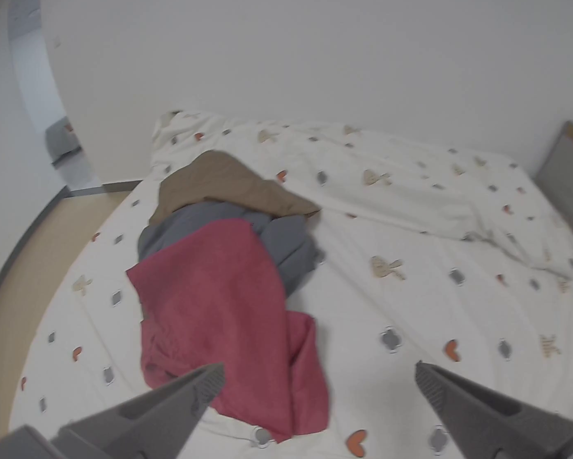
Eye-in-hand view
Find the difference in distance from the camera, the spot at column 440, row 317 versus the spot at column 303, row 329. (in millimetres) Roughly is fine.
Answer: 51 millimetres.
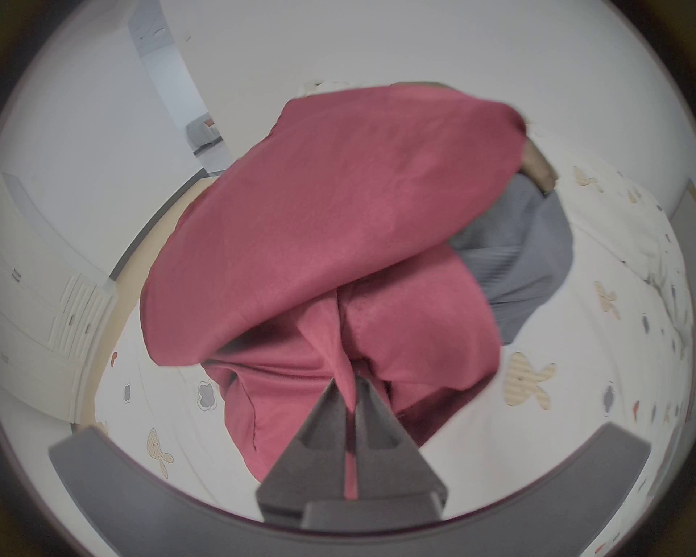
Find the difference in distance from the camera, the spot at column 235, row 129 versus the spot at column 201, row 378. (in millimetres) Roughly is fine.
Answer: 853 millimetres.
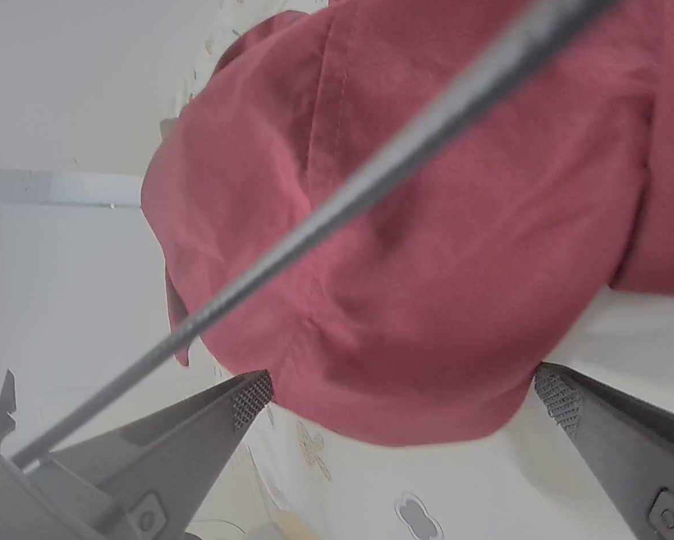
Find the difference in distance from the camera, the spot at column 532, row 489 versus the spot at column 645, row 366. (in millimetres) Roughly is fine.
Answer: 36 millimetres.
